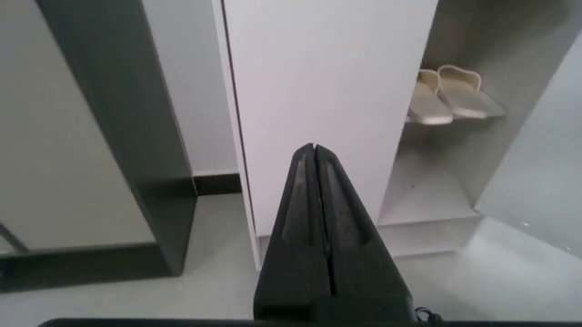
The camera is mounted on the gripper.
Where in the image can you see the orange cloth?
not in frame

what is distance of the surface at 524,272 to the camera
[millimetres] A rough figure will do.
638 mm

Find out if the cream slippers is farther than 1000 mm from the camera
no

